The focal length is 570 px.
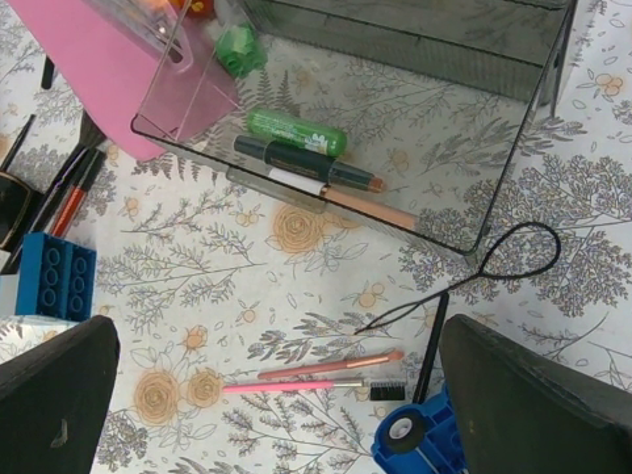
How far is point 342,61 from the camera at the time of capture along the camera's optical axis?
454mm

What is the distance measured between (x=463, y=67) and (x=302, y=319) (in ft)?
0.671

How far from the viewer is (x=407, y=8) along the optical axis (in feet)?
1.157

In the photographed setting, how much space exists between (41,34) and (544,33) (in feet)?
0.975

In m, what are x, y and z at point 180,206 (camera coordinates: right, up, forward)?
(-0.112, 0.025, 0.465)

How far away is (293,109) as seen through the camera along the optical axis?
457 millimetres

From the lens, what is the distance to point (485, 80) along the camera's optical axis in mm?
391

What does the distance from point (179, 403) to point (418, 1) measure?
0.321 meters

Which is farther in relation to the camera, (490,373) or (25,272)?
(25,272)

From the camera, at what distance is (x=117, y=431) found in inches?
16.93

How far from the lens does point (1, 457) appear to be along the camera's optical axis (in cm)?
8.5

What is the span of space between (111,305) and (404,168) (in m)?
0.260

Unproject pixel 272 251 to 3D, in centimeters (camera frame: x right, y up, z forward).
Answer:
(-3.4, -1.1, 43.1)

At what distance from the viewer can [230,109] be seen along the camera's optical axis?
1.534 ft

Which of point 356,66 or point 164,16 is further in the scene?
point 356,66

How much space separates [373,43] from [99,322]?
0.329 meters

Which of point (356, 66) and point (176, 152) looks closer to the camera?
point (176, 152)

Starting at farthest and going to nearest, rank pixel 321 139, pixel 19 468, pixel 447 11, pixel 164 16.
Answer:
pixel 164 16, pixel 321 139, pixel 447 11, pixel 19 468

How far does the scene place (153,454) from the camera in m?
0.416

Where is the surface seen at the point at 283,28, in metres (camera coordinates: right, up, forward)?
(-0.026, 0.163, 0.449)

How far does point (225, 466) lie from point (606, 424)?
14.36 inches

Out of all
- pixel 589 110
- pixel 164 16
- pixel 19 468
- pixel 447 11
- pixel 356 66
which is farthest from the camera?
pixel 356 66

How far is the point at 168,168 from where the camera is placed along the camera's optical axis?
1.568 feet
